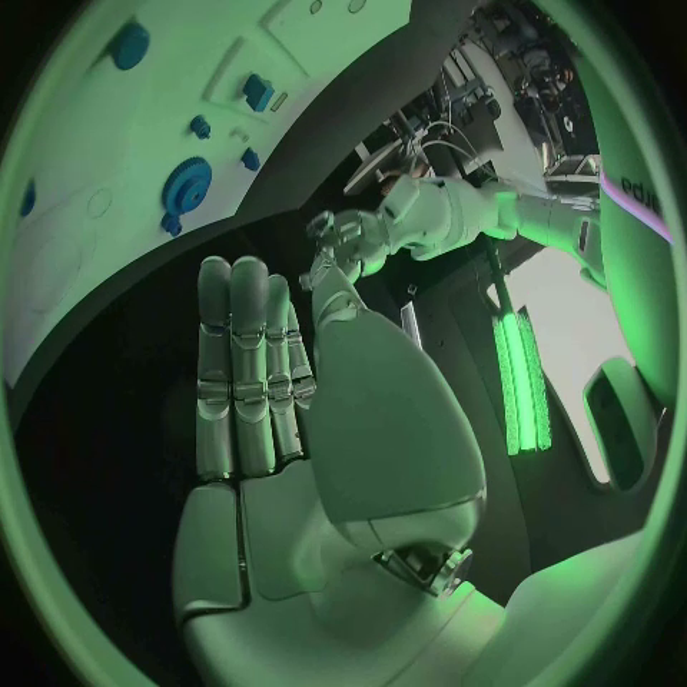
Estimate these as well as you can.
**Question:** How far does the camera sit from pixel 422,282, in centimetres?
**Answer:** 323.6 cm.

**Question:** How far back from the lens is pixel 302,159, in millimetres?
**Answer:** 344 mm.

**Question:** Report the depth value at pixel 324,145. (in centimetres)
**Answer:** 35.3 cm.

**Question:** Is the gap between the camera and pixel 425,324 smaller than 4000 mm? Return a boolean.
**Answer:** True

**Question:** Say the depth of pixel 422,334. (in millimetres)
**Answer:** 2543 mm.

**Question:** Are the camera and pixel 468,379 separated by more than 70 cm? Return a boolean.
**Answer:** True

